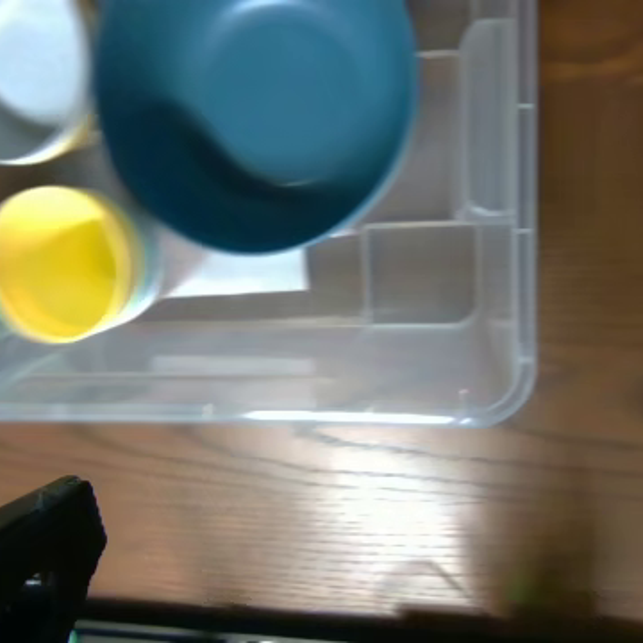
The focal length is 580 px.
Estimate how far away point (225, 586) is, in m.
0.461
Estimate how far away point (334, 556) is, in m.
0.441
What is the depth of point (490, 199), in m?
0.374
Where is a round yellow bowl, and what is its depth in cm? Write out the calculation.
Location: (61, 249)
Edges: (32, 190), (92, 333)
Span in the image = √((92 − 32)² + (333 − 190)²) = 155 px
Real span ≈ 7.5 cm
Distance from the camera = focal length × real span ÷ span in the image = 580 × 7.5 ÷ 155 = 28.1 cm
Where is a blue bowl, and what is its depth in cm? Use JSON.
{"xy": [256, 90], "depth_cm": 35.1}
